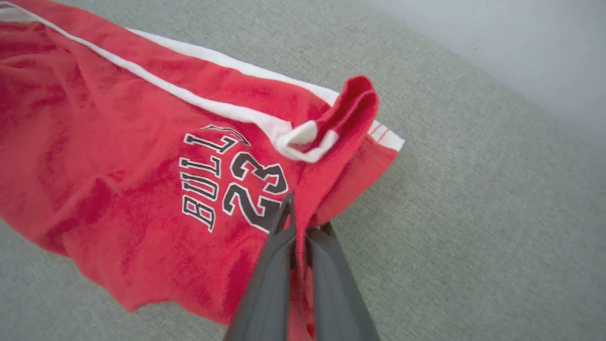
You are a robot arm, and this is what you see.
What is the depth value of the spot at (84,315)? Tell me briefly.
Approximately 139 millimeters.

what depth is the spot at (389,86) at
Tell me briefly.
169 millimeters.

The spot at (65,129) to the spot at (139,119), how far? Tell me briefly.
~57 millimeters

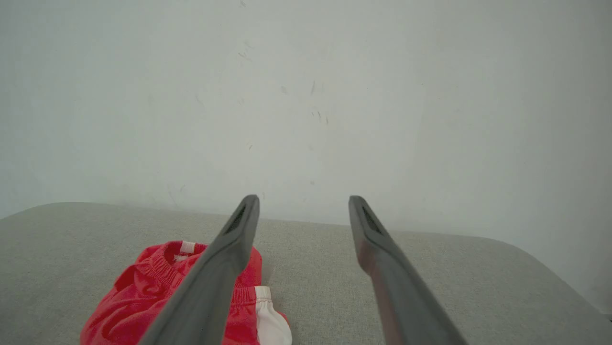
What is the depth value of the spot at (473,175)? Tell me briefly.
Approximately 514 millimeters.

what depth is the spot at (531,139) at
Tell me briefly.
477 millimeters.

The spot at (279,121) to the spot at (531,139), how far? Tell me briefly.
~538 millimeters

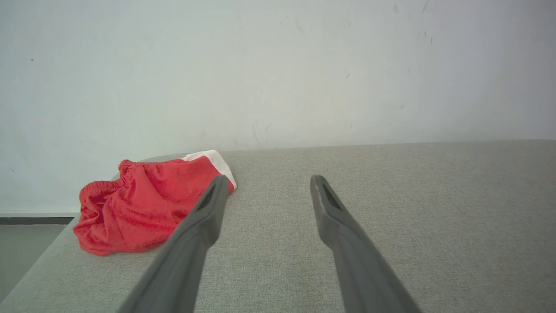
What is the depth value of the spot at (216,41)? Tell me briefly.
Approximately 470 millimeters.

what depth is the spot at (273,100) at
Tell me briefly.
543 millimeters.

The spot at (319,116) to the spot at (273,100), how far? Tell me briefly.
~130 millimeters

